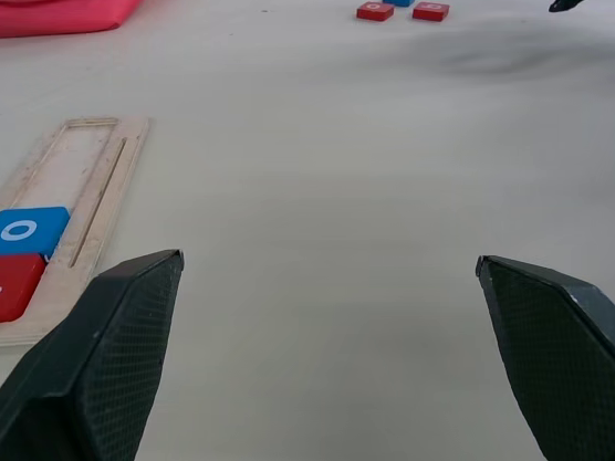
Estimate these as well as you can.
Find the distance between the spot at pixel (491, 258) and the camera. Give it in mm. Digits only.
100
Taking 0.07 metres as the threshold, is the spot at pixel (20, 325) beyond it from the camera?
Yes.
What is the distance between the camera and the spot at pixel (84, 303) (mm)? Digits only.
68
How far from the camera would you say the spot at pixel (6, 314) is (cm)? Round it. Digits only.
15
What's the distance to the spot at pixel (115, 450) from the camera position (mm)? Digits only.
64
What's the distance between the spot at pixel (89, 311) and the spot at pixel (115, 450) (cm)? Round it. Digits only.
2
